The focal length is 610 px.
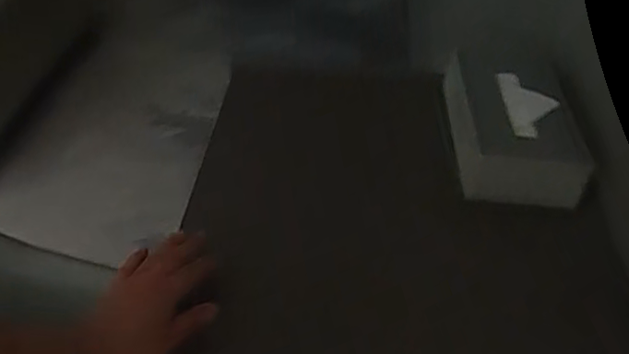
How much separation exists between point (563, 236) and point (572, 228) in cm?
1.3

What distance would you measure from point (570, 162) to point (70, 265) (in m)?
0.56

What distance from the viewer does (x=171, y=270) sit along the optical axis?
51.5 cm

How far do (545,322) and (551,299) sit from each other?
0.96 inches

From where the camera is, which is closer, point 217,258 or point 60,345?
point 60,345

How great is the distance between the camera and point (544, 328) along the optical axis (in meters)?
0.61

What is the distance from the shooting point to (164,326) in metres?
0.48

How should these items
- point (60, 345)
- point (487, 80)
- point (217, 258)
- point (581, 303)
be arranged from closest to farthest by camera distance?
1. point (60, 345)
2. point (217, 258)
3. point (581, 303)
4. point (487, 80)

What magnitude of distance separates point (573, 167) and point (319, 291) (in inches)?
11.81

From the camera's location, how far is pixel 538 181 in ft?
2.08

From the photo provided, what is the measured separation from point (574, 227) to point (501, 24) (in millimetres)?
257

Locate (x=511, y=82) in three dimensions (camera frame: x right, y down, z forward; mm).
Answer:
(229, -110, 703)

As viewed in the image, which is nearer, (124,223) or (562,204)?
(562,204)

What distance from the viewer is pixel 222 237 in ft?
1.68

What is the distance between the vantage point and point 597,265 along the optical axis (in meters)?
0.61

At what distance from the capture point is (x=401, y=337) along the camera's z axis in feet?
1.92

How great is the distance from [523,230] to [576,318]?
0.333 ft

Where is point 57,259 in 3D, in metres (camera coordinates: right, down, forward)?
(-0.289, 0.093, 0.682)

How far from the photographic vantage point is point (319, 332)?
55.2cm

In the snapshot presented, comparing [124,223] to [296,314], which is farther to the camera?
[124,223]

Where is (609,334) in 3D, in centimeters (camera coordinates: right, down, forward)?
(29.5, 15.7, 60.6)

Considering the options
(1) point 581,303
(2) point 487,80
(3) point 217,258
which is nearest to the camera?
(3) point 217,258

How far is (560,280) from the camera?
2.023ft
